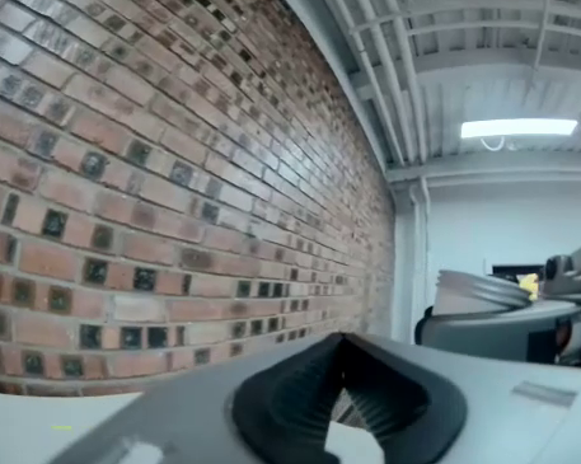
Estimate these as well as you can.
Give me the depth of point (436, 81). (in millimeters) 983mm
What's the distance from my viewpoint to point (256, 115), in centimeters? 56.7cm
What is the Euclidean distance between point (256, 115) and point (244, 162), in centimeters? 17.2cm
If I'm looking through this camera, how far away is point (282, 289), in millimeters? 643mm
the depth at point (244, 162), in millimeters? 541mm
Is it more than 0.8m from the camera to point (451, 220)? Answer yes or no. yes
